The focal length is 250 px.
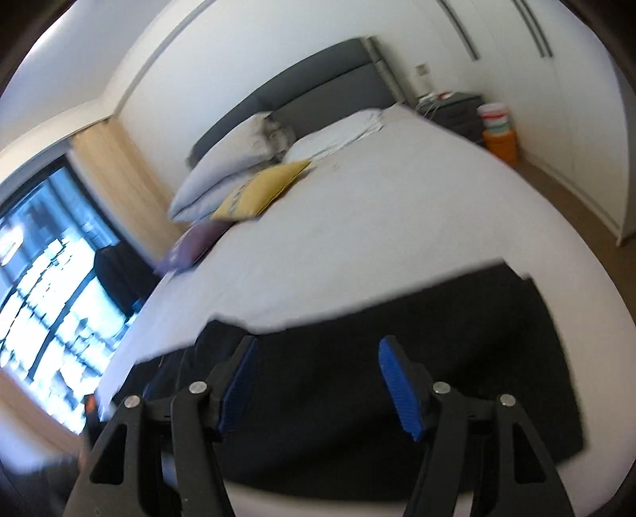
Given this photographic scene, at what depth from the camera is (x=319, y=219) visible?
24.53 inches

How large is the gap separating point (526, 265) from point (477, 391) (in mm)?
178

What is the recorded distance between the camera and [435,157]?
1.799 feet

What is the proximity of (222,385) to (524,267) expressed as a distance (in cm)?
31.1

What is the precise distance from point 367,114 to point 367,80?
17.02 inches

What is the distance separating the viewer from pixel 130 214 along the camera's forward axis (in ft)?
6.054

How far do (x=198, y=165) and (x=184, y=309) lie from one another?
132.3cm

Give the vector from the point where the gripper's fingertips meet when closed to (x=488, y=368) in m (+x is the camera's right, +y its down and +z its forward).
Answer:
(0.125, 0.032, 0.009)

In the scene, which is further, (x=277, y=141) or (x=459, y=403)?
(x=277, y=141)

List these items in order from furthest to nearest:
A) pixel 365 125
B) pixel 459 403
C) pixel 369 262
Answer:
pixel 365 125 → pixel 369 262 → pixel 459 403

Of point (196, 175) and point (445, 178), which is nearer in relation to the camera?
point (445, 178)

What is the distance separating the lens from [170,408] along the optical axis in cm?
6.3

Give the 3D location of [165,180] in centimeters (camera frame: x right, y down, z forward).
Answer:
(-174.7, -109.4, 225.6)

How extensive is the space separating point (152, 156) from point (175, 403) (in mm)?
3088

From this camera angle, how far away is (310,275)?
0.448 metres

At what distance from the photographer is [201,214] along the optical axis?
158.3 centimetres

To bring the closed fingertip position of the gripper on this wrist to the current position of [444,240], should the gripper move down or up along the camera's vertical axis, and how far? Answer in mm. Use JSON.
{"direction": "up", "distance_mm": 88}

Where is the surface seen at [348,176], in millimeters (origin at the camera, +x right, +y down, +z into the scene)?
(102, -336, 777)

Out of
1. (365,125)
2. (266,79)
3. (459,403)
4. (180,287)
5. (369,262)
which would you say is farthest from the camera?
(266,79)

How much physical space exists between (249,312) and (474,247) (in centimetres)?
41.1

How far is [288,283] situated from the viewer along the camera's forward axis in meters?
0.469

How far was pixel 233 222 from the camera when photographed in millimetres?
1171

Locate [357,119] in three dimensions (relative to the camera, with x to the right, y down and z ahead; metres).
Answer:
(0.263, -1.023, 1.352)

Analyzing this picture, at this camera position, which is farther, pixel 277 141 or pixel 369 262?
pixel 277 141

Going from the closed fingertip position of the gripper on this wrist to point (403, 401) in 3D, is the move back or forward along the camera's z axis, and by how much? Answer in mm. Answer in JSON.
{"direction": "back", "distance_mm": 54}

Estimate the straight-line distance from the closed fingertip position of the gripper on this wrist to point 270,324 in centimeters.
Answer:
29.0

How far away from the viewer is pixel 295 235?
0.627 metres
